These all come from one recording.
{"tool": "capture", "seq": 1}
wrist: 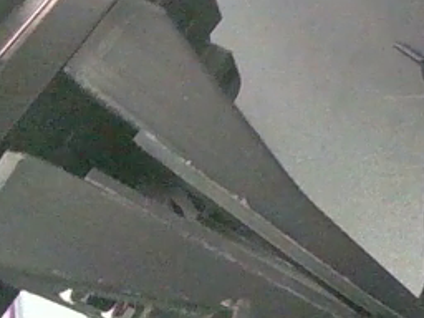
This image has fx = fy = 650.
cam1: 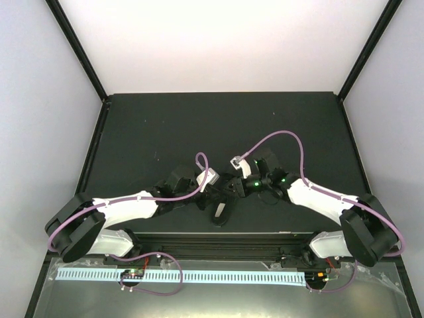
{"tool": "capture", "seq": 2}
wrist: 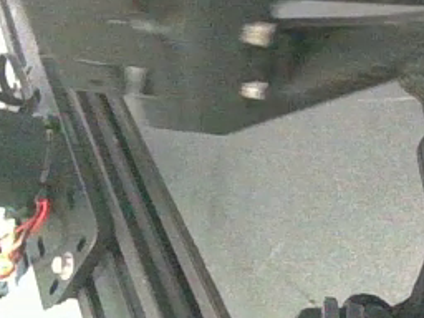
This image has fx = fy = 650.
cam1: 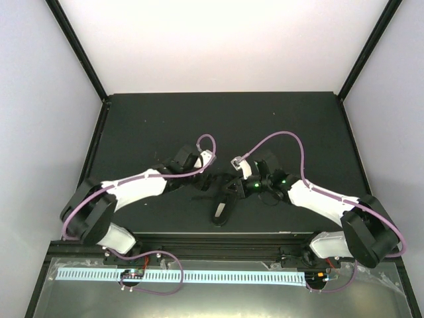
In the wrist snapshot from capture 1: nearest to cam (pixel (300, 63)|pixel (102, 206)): pixel (102, 206)
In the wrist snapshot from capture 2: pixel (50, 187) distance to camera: 429 millimetres
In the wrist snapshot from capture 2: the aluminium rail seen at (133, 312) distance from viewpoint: 352 millimetres
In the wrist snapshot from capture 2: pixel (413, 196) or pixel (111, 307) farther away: pixel (111, 307)
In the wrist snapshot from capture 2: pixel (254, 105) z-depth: 130 millimetres
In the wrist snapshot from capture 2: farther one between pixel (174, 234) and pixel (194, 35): pixel (174, 234)
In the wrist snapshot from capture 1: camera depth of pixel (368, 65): 265 millimetres
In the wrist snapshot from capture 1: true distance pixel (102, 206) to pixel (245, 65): 237 millimetres
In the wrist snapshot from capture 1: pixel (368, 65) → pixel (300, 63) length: 44 millimetres
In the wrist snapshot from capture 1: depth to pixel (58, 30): 118 millimetres
